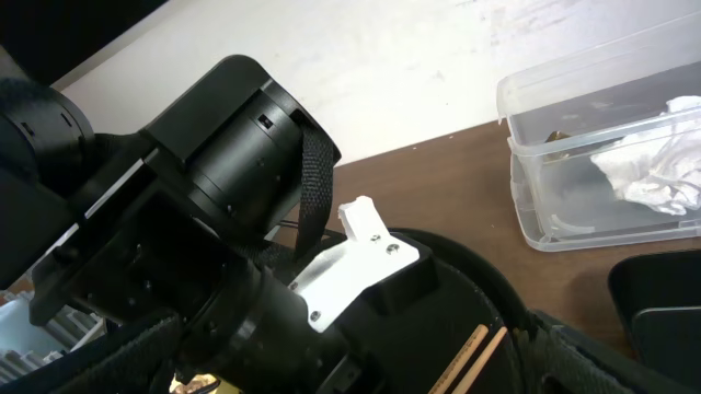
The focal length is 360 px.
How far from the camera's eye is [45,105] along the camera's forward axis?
14.5 cm

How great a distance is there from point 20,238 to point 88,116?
0.867 m

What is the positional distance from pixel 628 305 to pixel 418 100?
0.428m

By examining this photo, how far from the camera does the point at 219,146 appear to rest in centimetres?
14.1

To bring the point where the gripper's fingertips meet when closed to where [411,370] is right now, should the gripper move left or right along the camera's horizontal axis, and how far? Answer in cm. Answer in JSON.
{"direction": "right", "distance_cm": 4.9}

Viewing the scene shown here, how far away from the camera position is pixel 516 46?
19.88 inches

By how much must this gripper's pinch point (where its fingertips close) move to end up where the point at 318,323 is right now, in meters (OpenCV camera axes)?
(-0.015, 0.031, 0.088)

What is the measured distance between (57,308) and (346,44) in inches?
20.72

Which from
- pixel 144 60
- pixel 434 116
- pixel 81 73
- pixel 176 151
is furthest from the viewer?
pixel 81 73

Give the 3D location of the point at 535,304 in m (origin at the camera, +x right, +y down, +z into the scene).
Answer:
(0.145, 0.085, 0.274)

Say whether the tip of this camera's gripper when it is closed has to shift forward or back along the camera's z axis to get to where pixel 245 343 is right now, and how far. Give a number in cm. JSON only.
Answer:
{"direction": "forward", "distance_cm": 6.4}

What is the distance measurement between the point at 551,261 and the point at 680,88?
23.2 cm

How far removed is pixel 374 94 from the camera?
60.0 centimetres

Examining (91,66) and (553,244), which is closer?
(553,244)

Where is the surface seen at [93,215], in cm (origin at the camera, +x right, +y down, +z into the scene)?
(-9.8, 0.7, 13.6)

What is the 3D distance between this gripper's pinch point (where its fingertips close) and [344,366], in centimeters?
8.5

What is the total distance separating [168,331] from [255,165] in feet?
0.232

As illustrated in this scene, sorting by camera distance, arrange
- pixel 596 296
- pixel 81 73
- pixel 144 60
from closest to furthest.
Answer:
pixel 596 296
pixel 144 60
pixel 81 73

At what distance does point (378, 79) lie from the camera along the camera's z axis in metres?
0.583

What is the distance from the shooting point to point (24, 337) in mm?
474

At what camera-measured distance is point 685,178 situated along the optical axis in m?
0.263

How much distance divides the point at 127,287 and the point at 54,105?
3.38 inches

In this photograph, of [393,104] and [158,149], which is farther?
[393,104]

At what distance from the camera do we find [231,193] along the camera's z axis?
5.55 inches

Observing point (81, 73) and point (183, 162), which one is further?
point (81, 73)

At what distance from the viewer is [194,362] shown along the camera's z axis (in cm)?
15.6

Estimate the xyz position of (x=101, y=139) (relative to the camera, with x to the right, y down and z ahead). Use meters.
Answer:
(-0.122, -0.028, 0.175)
